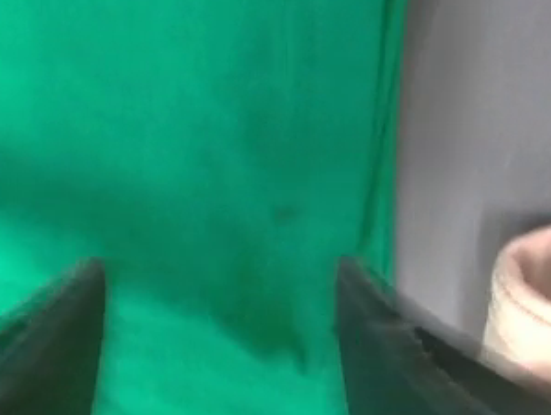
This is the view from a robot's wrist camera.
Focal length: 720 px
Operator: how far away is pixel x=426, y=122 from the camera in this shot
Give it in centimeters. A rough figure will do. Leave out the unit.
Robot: 17
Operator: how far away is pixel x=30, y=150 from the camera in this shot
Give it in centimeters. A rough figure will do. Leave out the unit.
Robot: 19
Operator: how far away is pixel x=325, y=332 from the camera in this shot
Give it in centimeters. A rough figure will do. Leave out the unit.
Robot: 19
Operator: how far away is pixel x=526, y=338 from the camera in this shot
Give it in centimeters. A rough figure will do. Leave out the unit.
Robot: 16
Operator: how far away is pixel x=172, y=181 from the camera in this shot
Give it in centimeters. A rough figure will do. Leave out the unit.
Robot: 19
